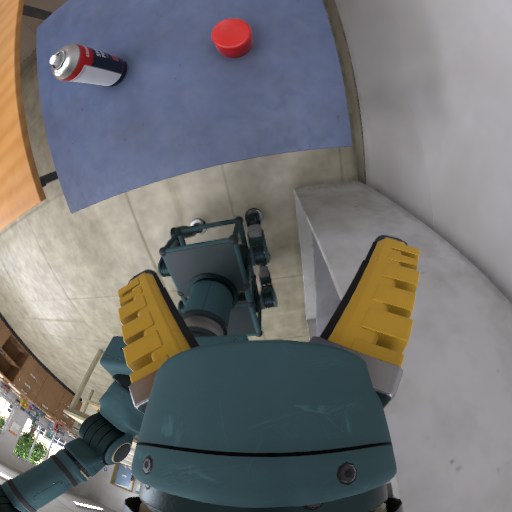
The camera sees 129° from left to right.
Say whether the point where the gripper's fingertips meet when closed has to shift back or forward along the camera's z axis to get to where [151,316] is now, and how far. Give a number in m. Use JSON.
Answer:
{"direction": "back", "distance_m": 0.036}

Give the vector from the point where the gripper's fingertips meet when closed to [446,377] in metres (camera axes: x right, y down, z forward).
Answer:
(0.257, 0.156, 0.084)

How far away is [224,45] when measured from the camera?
24.4 cm

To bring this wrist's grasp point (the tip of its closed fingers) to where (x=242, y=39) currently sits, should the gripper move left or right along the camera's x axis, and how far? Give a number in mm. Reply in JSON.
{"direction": "left", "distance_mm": 25}

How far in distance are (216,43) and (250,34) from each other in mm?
55

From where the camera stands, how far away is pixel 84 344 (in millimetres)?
2050

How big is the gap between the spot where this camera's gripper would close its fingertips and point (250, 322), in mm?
853

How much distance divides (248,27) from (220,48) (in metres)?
0.058

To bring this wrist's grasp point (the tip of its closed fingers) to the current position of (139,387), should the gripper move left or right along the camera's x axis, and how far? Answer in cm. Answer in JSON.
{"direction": "left", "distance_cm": 3.9}

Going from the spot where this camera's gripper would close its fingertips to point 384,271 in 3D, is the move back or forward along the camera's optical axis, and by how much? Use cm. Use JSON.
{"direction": "back", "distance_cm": 4.1}

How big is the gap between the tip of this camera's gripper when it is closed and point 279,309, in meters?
1.482

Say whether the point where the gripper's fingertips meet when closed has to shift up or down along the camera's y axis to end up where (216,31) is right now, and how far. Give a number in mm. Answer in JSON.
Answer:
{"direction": "up", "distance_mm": 365}

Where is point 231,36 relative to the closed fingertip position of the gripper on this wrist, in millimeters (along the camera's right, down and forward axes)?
(-43, -353, 117)

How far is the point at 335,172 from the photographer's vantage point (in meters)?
1.063

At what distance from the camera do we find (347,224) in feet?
2.123

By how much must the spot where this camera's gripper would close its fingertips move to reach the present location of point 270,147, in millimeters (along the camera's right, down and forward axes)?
(22, -207, 261)

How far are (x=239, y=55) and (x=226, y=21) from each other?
7.1 cm

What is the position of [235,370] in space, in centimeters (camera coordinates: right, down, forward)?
(-0.4, 2.2, 3.9)

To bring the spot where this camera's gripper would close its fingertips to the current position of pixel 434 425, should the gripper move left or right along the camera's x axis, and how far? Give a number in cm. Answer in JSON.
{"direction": "right", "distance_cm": 21.0}

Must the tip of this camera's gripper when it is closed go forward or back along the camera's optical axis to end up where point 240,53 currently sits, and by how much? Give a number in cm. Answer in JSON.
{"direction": "forward", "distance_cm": 15.6}
